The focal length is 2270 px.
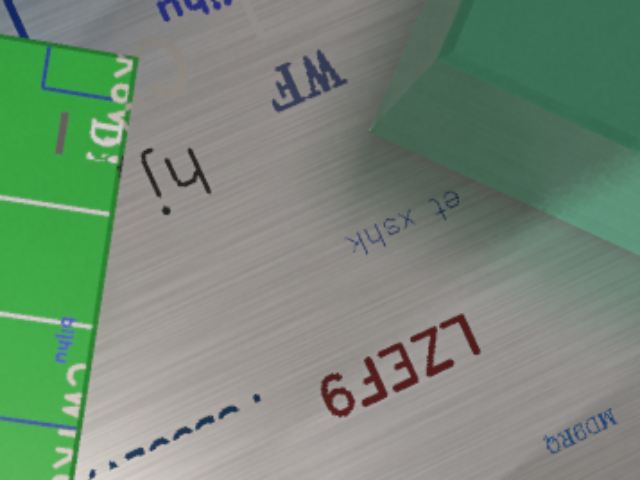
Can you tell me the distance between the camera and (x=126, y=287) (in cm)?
48.3

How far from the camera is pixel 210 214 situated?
0.49m

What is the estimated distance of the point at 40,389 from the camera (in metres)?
0.31

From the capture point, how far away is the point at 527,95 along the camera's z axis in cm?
41.7

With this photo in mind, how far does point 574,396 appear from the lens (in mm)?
493
